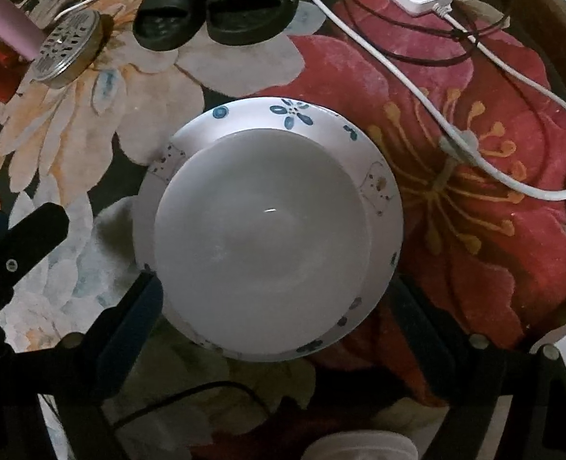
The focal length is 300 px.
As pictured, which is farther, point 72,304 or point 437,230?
point 72,304

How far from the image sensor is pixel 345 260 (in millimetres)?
138

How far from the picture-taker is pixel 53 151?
0.293 m

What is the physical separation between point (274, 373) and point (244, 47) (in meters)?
0.331

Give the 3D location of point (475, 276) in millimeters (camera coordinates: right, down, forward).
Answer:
(175, 46, 224)

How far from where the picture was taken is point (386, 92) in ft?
0.839

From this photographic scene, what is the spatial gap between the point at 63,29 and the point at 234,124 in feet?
1.281

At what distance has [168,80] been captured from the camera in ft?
0.932

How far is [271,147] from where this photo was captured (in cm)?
14.5

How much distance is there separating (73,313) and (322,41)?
416 mm

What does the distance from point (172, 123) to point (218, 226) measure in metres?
0.175

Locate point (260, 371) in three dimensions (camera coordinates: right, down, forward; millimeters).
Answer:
(-19, 125, 238)

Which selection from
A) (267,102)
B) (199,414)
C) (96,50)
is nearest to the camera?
(267,102)

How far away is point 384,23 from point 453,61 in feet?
0.302

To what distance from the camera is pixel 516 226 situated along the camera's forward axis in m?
0.224

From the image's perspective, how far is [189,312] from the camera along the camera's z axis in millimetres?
145

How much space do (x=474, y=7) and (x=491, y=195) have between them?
11.24 inches

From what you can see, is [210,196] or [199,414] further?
[199,414]

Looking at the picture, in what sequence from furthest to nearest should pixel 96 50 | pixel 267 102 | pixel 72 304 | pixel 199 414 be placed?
pixel 96 50 > pixel 72 304 > pixel 199 414 > pixel 267 102

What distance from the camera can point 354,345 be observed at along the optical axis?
0.233 m

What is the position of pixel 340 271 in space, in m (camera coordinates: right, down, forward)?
(0.028, 0.020, 0.139)

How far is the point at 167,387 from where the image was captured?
0.243 metres

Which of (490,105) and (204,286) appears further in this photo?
(490,105)
